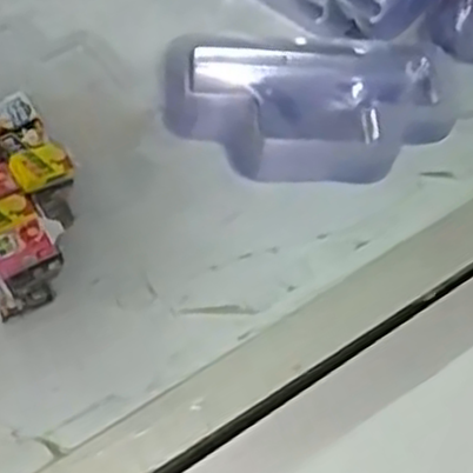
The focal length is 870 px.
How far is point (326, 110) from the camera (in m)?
0.404
